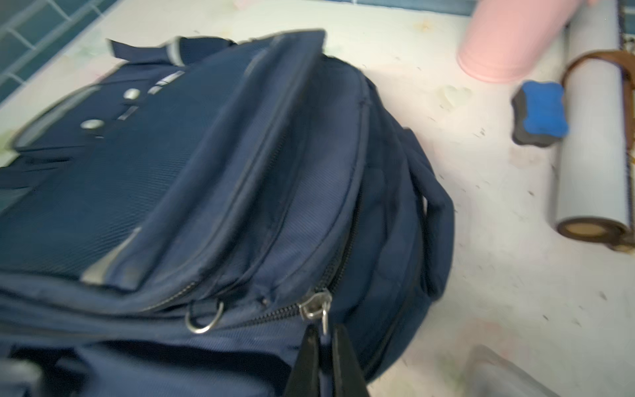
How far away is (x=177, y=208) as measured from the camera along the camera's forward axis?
0.297ft

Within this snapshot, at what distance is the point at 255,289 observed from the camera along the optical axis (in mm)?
92

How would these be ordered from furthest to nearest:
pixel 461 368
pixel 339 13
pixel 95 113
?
1. pixel 339 13
2. pixel 95 113
3. pixel 461 368

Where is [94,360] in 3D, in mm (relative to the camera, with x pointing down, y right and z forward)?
(66, -106, 103)

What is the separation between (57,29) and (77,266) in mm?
725

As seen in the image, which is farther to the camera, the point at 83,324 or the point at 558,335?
the point at 558,335

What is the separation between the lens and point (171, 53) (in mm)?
302

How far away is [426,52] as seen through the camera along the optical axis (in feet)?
1.03

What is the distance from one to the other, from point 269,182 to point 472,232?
199mm

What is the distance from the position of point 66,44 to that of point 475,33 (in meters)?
0.80

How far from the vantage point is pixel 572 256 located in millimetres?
193

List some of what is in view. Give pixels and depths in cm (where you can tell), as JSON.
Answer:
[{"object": "small steel D-shaped ring", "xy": [204, 318]}, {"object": "blue foam eraser", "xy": [540, 110], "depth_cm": 22.7}, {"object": "grey roll", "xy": [591, 137]}]

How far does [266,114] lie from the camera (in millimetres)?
117

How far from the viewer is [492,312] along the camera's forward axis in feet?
0.60

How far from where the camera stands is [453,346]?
0.18m

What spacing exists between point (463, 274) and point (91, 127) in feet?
1.34

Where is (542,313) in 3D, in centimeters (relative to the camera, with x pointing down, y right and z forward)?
(8.0, 17.8, 17.9)

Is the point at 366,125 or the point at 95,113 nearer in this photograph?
the point at 366,125
